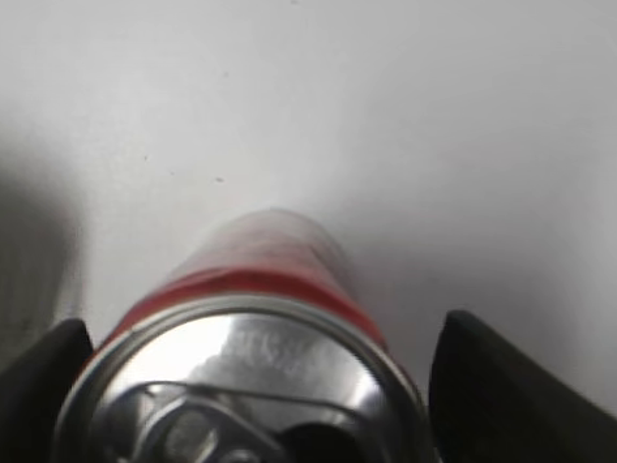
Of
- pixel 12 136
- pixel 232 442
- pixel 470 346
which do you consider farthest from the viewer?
pixel 12 136

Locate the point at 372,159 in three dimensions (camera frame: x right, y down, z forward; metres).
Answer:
(0.022, -0.025, 0.223)

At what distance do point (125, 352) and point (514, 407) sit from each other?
0.177 ft

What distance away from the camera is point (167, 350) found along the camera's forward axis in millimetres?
86

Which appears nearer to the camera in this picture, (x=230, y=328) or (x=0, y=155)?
(x=230, y=328)

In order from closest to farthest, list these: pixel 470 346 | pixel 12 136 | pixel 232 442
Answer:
1. pixel 232 442
2. pixel 470 346
3. pixel 12 136

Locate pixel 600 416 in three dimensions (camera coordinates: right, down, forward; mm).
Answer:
(38, 24, 87)

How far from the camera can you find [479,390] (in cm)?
10.1

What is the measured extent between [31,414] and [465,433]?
0.221ft

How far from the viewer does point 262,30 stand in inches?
8.54

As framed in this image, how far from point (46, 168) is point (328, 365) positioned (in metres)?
0.166

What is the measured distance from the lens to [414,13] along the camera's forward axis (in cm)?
21.8

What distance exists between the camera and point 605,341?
0.233m

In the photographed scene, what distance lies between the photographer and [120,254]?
22.3cm

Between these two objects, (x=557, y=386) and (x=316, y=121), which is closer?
(x=557, y=386)

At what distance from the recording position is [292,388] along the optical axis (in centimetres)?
8.7

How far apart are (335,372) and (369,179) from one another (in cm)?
14.2

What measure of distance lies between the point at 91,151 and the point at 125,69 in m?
0.030

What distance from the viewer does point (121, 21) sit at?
0.215 meters

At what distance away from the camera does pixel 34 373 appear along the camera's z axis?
9.3 cm

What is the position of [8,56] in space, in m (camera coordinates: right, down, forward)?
(-0.102, -0.059, 0.214)

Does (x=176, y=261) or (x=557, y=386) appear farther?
(x=176, y=261)

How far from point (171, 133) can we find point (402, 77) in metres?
0.081
